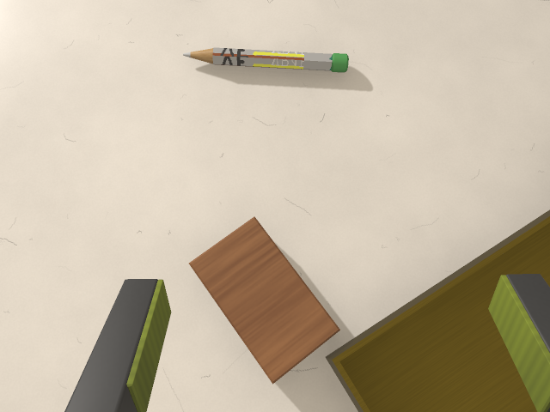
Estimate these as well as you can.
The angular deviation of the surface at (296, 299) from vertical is 90 degrees.
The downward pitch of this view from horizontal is 74 degrees.
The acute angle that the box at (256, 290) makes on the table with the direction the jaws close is 54 degrees.
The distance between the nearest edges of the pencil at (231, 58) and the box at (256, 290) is 84 millimetres.
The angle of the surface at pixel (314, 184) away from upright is 90 degrees.
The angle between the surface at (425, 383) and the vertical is 90 degrees.
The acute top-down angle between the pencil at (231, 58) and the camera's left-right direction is 3 degrees.
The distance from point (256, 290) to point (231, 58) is 121 millimetres.
